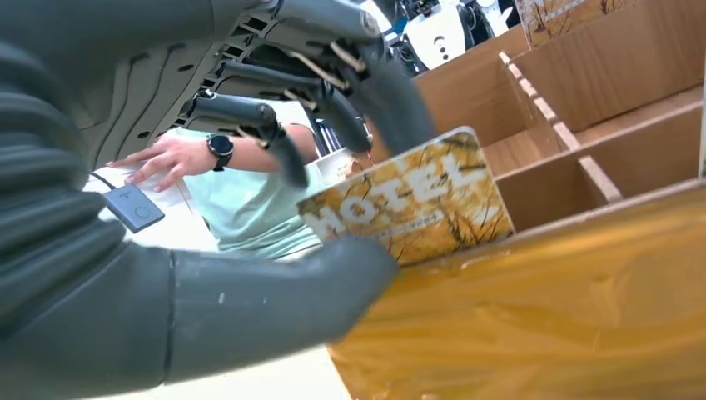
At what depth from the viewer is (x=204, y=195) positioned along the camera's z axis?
38.58 inches

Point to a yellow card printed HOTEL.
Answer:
[411, 201]
